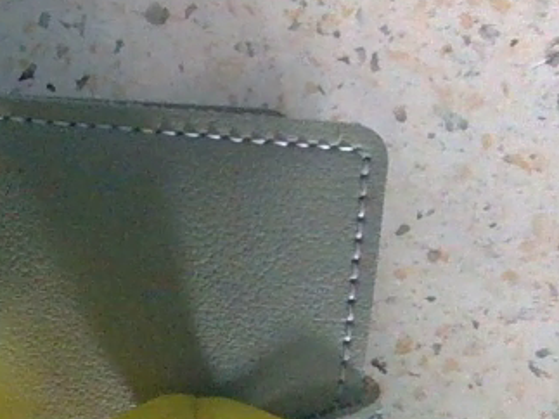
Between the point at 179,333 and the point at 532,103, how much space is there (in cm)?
6.6

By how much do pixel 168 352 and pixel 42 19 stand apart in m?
0.06

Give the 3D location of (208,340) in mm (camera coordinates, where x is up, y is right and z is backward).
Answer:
(-18, -10, -95)

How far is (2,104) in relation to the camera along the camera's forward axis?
0.295 feet

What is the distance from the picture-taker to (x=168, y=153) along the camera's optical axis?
0.298 feet

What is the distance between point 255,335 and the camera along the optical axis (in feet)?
0.31

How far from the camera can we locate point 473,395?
0.384 ft

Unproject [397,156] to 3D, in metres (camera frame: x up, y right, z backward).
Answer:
(0.008, 0.018, -0.111)

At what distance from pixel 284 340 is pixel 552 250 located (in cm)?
4.8

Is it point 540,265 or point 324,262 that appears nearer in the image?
point 324,262

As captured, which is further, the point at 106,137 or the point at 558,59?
the point at 558,59

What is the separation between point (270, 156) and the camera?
0.09 meters

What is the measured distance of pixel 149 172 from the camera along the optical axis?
0.299 ft

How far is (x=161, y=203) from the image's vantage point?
0.301 ft

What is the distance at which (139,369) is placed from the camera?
0.313 feet

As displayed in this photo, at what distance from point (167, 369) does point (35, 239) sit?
0.03 m

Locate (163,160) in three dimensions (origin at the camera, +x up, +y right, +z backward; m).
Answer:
(0.007, -0.016, -0.091)

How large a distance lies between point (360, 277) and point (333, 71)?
34 millimetres

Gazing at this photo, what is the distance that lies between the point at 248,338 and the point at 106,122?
0.04 metres

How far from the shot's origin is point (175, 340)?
0.10 m
